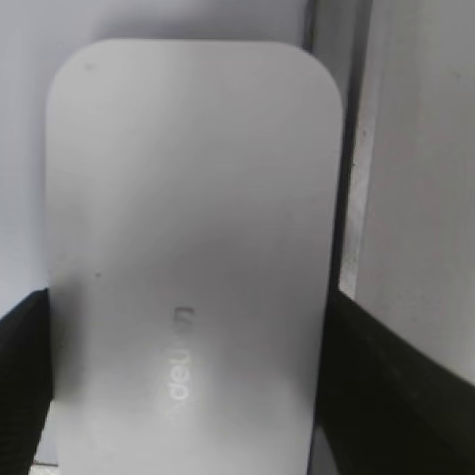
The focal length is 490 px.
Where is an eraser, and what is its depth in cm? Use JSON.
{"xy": [188, 146], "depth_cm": 9.9}
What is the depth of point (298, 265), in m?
0.103
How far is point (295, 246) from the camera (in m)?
0.102
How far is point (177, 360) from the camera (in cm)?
10.6
